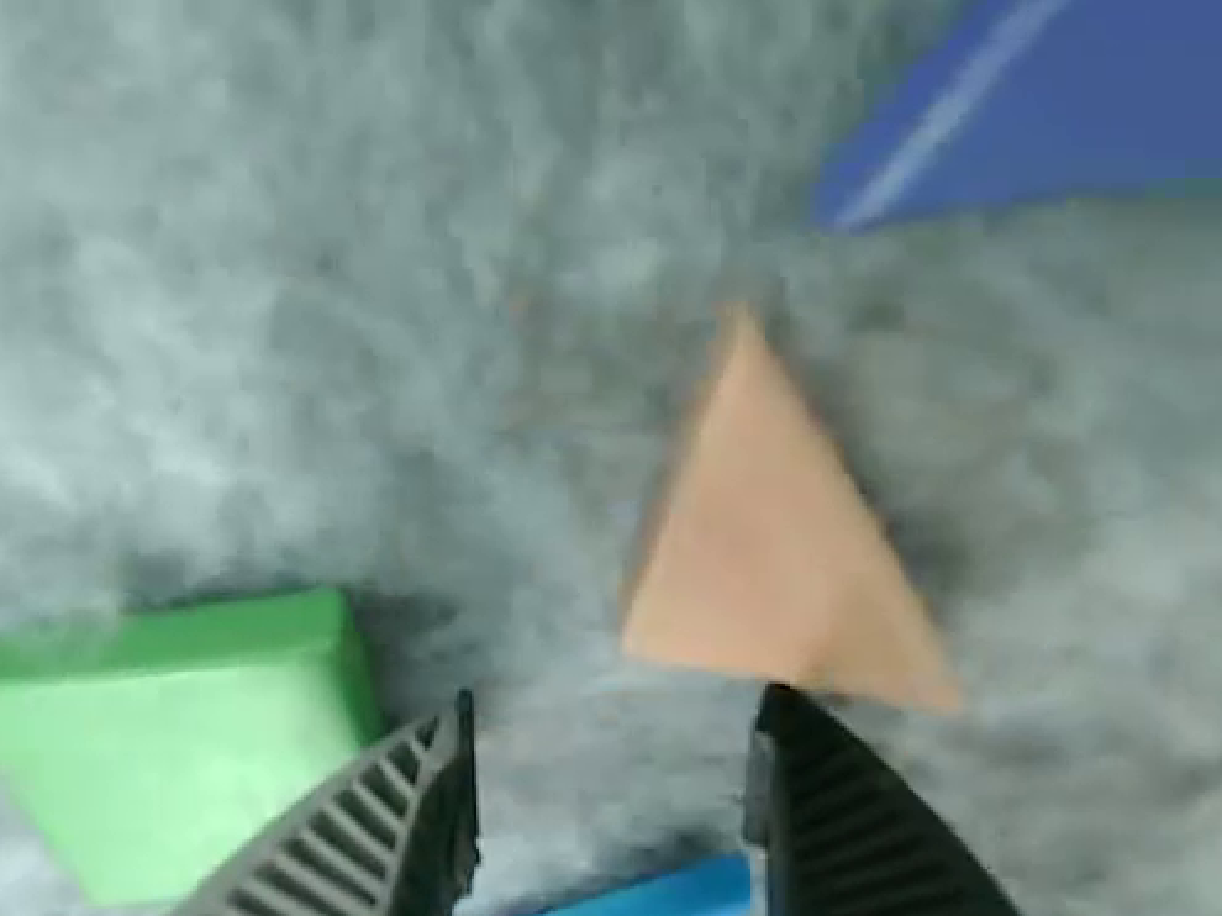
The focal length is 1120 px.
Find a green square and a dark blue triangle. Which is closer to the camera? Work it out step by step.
Green square: pixel (151, 739), depth ≈ 10.2 cm
Dark blue triangle: pixel (1050, 97), depth ≈ 6.7 cm
Compare the depths: 6.7 < 10.2
Answer: dark blue triangle
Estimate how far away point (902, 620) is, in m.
0.105
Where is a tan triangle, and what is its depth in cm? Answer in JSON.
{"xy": [771, 578], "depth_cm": 10.0}
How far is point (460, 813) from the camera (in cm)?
11.0
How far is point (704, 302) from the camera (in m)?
0.087
